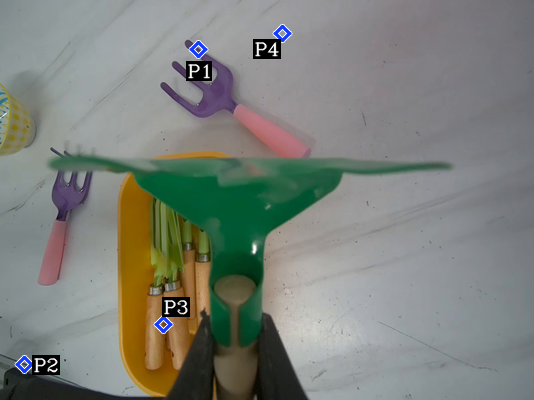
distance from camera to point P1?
0.300 m
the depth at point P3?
0.254 m
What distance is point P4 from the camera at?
0.284 m
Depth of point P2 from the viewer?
0.335 m
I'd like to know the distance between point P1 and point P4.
0.115 m
